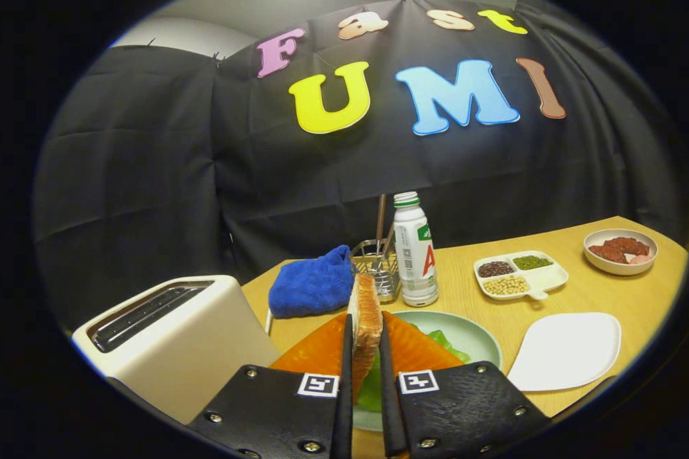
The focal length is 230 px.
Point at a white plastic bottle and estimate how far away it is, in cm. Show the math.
Position in the image: (415, 250)
Edges: (396, 251), (433, 246)
Size in pixels = sqrt((433 - 396)^2 + (251 - 246)^2) = 37 px
True size ≈ 5.7 cm
Depth = focal length * true size / size in pixels = 230 * 5.7 / 37 = 35.4 cm
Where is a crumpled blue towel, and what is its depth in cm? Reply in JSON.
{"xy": [314, 283], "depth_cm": 38.7}
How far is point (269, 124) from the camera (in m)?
0.75
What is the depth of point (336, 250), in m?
0.47
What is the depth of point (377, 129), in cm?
65.2
